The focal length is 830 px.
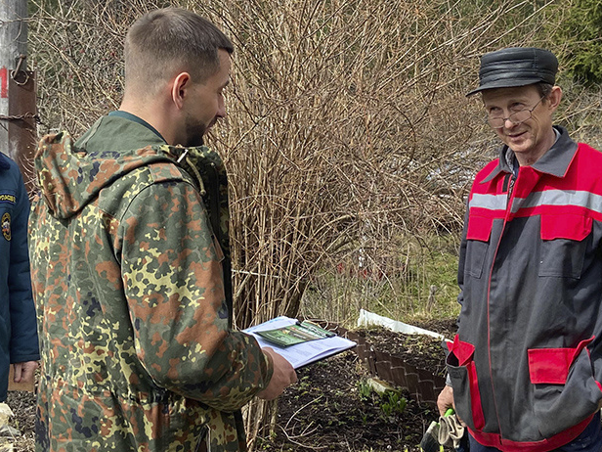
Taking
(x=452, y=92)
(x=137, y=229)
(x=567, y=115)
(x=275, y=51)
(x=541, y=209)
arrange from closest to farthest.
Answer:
(x=137, y=229), (x=541, y=209), (x=275, y=51), (x=452, y=92), (x=567, y=115)

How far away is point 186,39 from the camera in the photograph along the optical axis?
1.61 metres

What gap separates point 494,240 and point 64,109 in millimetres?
3267

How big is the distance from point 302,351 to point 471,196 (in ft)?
3.07

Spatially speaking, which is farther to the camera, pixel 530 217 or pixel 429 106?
pixel 429 106

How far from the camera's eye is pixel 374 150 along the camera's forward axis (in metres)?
4.23

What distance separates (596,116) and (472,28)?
7722 millimetres

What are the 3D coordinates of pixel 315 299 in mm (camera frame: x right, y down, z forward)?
(92, 489, 5555)

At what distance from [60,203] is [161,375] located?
0.41m

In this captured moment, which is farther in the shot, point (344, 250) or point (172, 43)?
point (344, 250)

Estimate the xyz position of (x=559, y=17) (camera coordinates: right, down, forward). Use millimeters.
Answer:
(1671, -1353, 5413)

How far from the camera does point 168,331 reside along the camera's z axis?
1478 mm

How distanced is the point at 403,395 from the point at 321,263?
1.01m

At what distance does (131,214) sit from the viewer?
1.50 m

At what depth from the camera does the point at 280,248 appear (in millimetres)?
3917

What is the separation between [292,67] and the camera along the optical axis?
3896 mm

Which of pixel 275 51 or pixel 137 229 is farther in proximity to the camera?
pixel 275 51

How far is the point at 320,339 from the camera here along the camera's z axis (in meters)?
2.06

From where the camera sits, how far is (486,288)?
244cm

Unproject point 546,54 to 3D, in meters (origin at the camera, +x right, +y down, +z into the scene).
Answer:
(0.71, -0.50, 2.42)

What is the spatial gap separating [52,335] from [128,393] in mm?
230

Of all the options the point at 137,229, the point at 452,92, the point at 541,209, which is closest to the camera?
the point at 137,229

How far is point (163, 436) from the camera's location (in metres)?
1.59
